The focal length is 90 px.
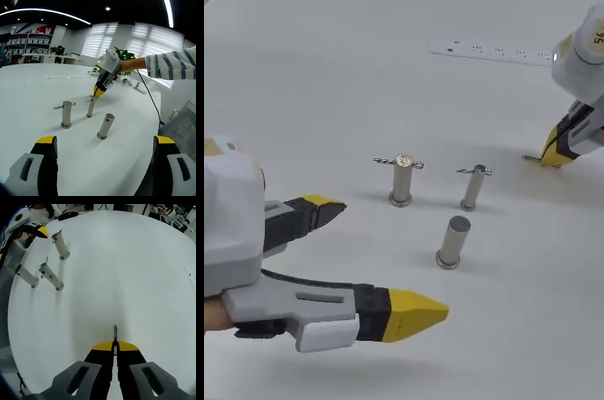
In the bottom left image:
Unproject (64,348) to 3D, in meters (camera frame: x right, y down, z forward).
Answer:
(-0.061, 0.078, 0.127)

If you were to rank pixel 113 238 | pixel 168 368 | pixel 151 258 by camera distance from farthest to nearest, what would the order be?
pixel 113 238, pixel 151 258, pixel 168 368

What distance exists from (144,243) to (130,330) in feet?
0.79

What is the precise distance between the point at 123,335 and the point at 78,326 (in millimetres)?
74

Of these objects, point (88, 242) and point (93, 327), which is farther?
point (88, 242)

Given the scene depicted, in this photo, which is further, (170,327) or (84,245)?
(84,245)

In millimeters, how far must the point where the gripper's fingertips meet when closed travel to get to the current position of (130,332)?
30

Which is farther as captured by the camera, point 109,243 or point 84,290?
point 109,243

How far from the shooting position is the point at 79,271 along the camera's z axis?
0.531 ft

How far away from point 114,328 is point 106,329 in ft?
0.04

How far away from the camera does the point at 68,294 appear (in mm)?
150

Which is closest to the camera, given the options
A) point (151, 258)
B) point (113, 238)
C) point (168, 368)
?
point (168, 368)

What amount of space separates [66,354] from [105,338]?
76mm

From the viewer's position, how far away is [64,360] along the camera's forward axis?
12.0 centimetres

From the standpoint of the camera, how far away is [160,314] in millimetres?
131

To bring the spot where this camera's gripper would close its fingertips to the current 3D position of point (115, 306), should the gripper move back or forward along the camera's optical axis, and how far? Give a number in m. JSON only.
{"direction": "forward", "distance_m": 0.020}

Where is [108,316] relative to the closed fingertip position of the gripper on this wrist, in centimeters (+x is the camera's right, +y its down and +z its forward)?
(-1.0, -4.2, 1.6)

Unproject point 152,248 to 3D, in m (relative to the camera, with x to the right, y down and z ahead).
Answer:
(0.147, -0.156, 0.177)

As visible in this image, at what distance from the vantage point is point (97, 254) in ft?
0.56

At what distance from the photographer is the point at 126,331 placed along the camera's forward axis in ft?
0.42

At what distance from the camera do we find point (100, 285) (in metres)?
0.15

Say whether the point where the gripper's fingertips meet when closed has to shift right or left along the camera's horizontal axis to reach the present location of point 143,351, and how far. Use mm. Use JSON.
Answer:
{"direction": "right", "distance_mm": 49}

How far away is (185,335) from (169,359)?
69mm

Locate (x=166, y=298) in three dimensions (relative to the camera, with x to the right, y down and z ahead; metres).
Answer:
(0.140, -0.008, 0.138)

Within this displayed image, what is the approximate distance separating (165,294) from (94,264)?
0.524 ft

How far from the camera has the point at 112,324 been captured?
0.437 feet

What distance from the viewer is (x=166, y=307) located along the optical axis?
13.4 centimetres
